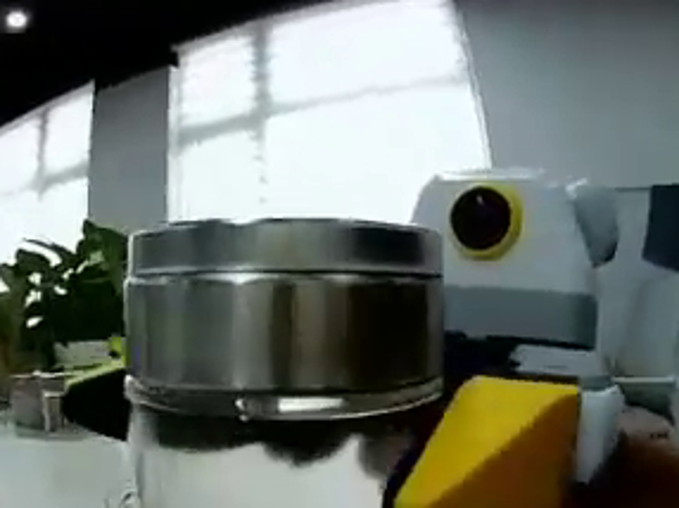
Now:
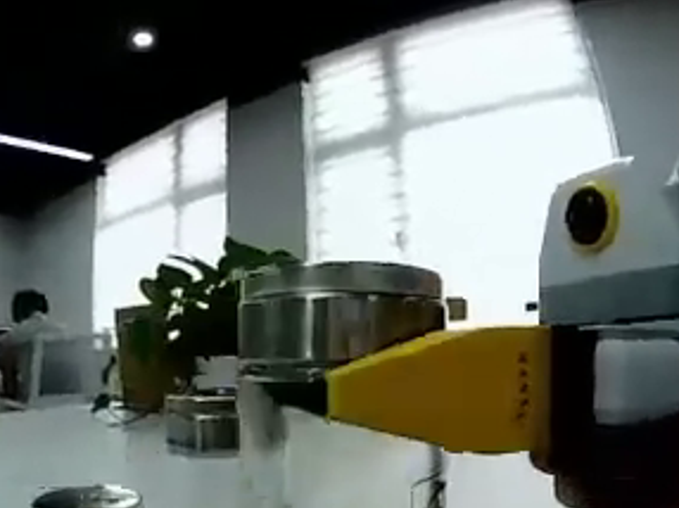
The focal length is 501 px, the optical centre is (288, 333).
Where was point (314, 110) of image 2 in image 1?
[181, 95]
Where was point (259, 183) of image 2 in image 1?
[122, 169]
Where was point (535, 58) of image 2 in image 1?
[412, 47]
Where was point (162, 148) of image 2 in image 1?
[27, 133]
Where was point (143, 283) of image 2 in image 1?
[1, 269]
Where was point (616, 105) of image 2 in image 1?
[489, 95]
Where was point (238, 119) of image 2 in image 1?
[104, 104]
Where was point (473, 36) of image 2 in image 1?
[351, 24]
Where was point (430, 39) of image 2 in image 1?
[306, 26]
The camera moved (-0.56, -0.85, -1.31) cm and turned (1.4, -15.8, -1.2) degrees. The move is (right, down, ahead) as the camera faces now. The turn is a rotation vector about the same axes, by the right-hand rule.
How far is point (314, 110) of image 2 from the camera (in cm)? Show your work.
Same point in image 1: (181, 95)
Lens distortion: too large to triangulate
Estimated depth ≈ 283.9 cm
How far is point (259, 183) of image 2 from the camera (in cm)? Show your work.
Same point in image 1: (122, 169)
Lens distortion: too large to triangulate
Estimated depth ≈ 302.3 cm
